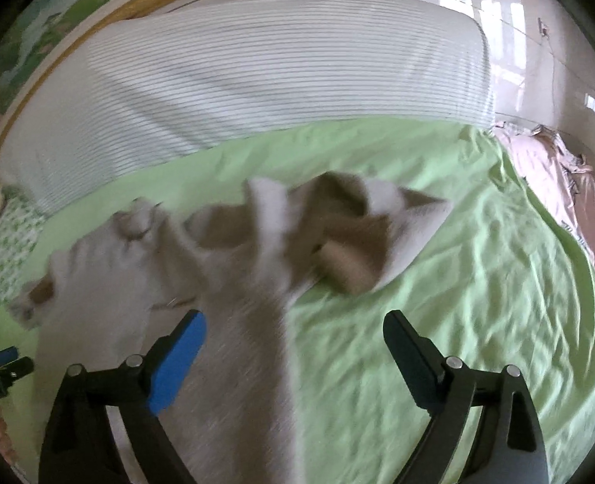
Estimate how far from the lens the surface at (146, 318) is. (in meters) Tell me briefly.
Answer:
Looking through the camera, the surface at (146, 318) is about 0.253 meters away.
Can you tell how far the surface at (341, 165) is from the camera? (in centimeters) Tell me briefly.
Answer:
The surface at (341, 165) is at a depth of 32.9 centimeters.
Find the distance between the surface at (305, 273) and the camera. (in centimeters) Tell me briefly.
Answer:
The surface at (305, 273) appears at a camera distance of 23.3 centimeters.
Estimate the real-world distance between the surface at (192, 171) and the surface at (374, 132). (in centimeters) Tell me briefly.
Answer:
As the crow flies, the surface at (192, 171) to the surface at (374, 132) is 31.5 centimeters.
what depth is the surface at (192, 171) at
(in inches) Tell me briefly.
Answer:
The z-distance from the camera to the surface at (192, 171) is 14.9 inches.
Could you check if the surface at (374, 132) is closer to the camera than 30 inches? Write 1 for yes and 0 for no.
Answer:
1
